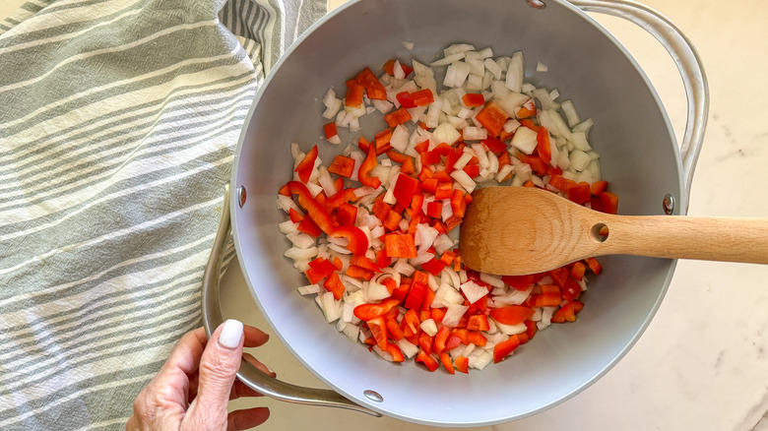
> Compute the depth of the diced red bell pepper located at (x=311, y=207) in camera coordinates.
0.487 m
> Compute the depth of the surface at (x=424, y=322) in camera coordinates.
0.487 m
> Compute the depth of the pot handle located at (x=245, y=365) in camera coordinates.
0.435 m
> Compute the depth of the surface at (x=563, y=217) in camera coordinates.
0.443 m
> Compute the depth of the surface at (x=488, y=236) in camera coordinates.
0.475 m
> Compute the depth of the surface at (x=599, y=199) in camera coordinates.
0.494 m
